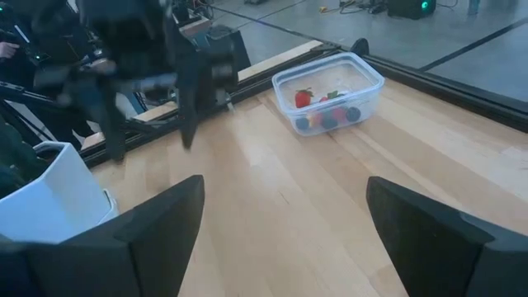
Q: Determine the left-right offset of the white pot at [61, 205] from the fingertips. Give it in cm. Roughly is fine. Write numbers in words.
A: left: twenty-eight centimetres
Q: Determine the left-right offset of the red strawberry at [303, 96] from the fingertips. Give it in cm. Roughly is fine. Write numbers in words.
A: right: seven centimetres
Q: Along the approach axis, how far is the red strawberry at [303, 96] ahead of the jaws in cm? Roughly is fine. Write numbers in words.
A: forty-four centimetres
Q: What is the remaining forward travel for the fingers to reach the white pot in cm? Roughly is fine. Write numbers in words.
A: twenty-one centimetres
